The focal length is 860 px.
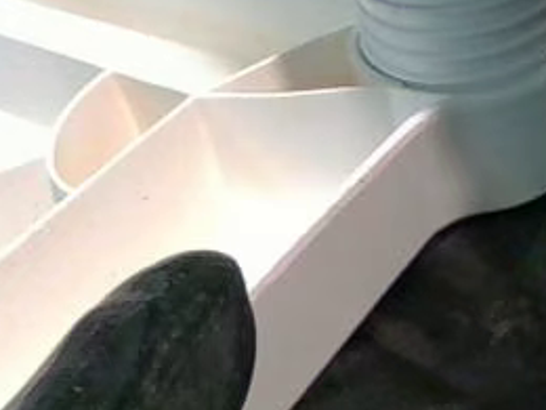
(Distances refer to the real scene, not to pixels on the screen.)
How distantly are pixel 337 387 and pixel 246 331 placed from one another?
0.065 meters

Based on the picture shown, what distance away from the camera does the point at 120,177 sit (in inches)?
7.17

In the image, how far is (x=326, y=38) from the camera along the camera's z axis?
205 mm

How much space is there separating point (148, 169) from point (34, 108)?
0.226 ft

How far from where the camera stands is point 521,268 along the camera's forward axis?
17.3 centimetres

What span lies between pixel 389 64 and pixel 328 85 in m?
0.029

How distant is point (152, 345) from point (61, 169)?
0.412 feet

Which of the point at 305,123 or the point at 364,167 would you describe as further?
the point at 305,123

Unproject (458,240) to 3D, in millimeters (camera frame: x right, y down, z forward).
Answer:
(40, 8, 183)

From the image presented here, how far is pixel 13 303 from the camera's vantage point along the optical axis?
166 millimetres

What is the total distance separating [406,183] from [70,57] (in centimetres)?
10.5

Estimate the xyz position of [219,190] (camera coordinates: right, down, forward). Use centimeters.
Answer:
(-1.2, -0.3, 20.2)

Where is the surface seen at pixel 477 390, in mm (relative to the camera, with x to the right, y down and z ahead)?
(37, 34, 155)

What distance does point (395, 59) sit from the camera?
17.7 cm

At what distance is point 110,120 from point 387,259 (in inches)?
3.17

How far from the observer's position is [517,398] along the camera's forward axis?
15.1 centimetres

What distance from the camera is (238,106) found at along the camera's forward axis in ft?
0.639

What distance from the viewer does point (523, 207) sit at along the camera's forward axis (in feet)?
0.607

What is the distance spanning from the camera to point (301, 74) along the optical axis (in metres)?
0.206
